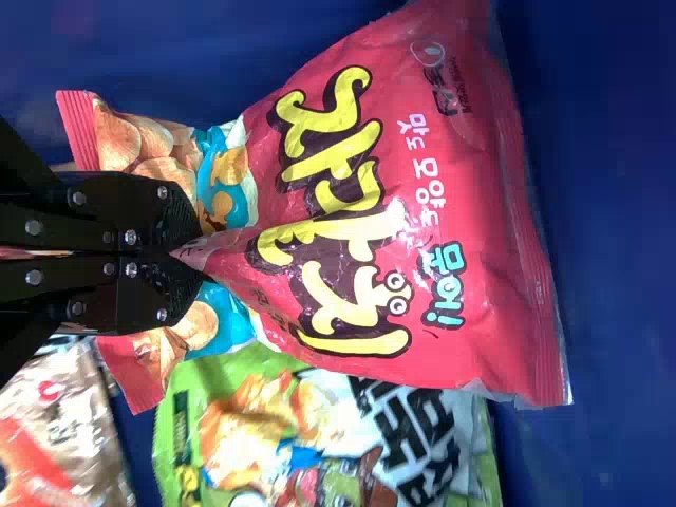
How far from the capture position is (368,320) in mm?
148

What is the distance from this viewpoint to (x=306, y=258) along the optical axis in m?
0.142
